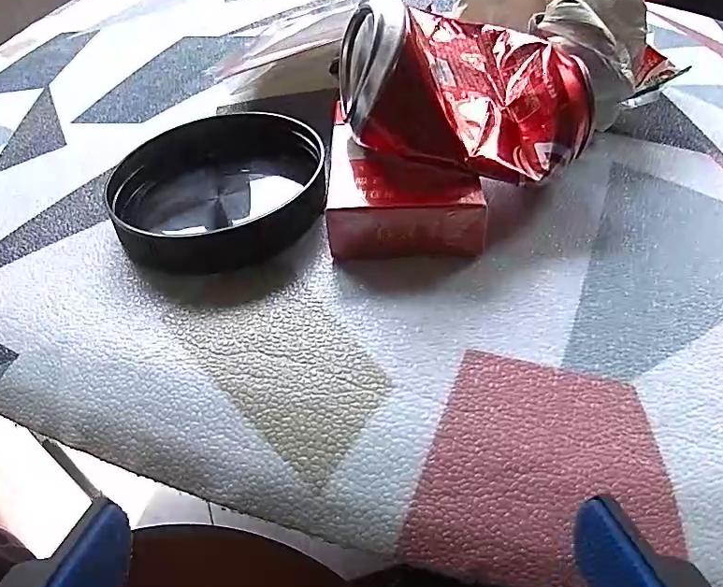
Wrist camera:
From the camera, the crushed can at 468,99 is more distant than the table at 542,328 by 0.03 m.
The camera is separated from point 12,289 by 0.21 m.
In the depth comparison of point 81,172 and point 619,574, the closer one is point 619,574.
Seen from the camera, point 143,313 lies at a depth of 0.20 m.
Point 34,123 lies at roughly 0.33 m from the camera.
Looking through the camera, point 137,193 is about 0.24 m away.
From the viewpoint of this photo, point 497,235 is 0.22 m away.
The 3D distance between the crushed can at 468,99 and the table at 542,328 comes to 0.10 m.
